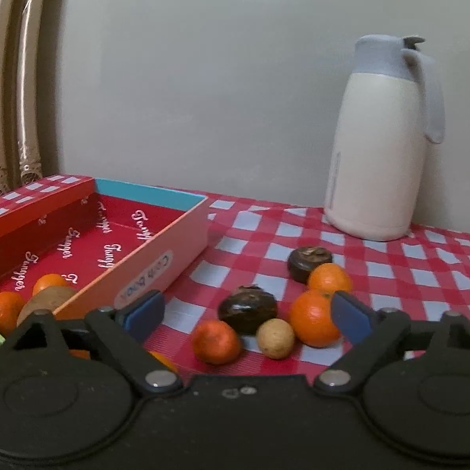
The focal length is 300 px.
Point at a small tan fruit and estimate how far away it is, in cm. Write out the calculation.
Position in the image: (276, 338)
Edges: (258, 348), (293, 330)
Size in pixels = √((293 − 258)² + (348 − 330)²) = 39 px
Real size ≈ 2.5 cm
Distance = focal length × real size / size in pixels = 300 × 2.5 / 39 = 19.2 cm
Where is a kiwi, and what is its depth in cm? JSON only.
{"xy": [45, 299], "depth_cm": 14.2}
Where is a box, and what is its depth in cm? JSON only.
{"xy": [162, 256], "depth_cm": 22.7}
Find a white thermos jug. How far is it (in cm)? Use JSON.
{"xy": [379, 145], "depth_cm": 31.7}
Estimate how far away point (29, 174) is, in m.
0.560
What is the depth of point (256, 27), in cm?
41.8
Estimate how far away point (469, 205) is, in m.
0.427
